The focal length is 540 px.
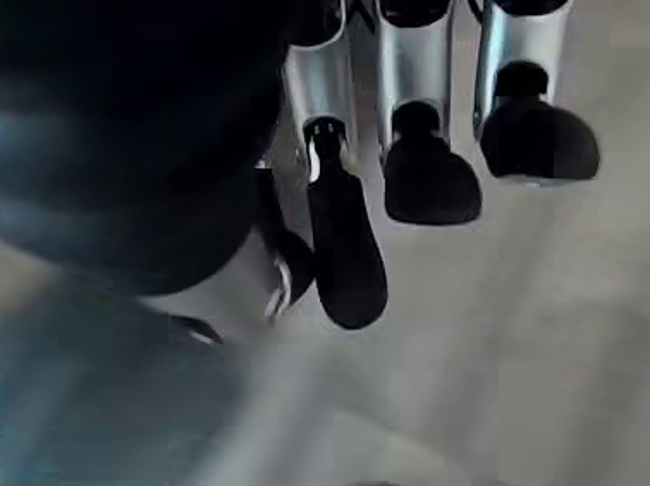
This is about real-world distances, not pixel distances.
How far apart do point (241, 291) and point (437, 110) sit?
0.070 metres

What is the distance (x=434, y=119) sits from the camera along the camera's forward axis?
0.140m

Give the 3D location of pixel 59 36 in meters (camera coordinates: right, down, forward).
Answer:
(-0.030, -0.023, 0.059)

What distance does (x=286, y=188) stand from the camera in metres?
0.178

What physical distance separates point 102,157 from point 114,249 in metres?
0.022

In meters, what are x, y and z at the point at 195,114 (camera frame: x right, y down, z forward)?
(-0.018, -0.018, 0.074)

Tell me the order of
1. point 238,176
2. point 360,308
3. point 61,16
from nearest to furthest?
point 61,16 → point 238,176 → point 360,308

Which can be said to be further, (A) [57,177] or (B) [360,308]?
(B) [360,308]

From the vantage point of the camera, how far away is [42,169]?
2.91 inches

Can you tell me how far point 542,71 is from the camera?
0.124 meters

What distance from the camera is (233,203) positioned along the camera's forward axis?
0.096 m

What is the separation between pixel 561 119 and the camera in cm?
12.6

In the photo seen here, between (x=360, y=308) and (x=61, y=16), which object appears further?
(x=360, y=308)

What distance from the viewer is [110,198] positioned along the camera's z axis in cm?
8.0

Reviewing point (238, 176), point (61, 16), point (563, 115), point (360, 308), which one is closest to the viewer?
point (61, 16)

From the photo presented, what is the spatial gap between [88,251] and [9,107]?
0.099 ft

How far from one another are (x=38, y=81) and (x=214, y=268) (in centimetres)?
7.2

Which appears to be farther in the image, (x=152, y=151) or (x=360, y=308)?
(x=360, y=308)

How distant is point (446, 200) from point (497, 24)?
1.62 inches

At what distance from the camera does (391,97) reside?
0.453 ft

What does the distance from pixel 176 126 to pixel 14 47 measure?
0.022 metres

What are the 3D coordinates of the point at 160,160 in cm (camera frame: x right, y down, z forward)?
(-2.4, -1.2, 7.8)

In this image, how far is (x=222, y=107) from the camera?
0.248 ft
